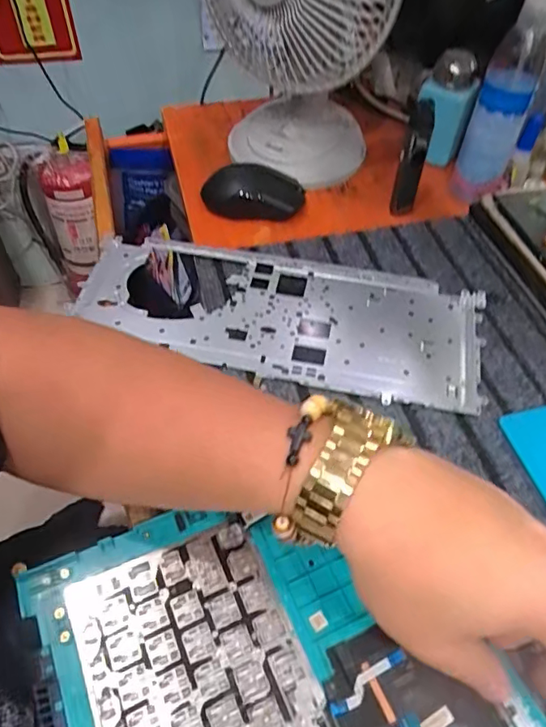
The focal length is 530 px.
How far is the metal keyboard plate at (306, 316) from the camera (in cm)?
44.4
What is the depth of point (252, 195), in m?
0.511
